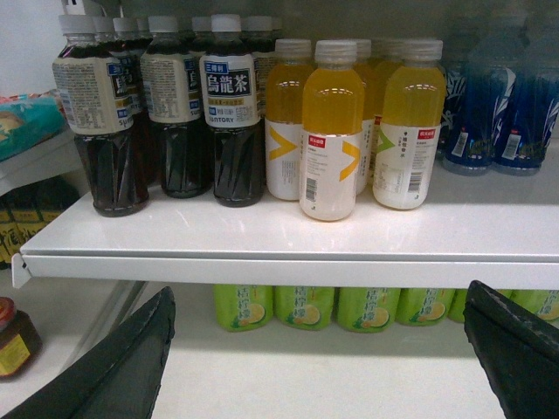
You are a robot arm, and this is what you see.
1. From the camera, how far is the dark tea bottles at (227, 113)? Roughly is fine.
37 cm or so.
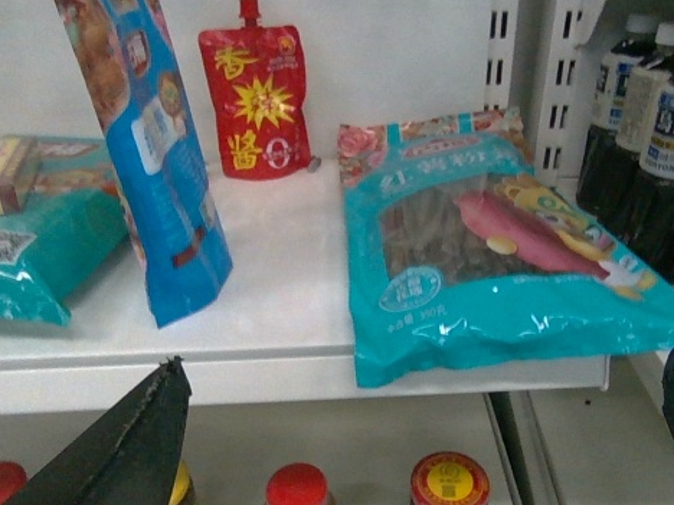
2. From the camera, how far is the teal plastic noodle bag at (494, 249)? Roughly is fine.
38 cm or so.
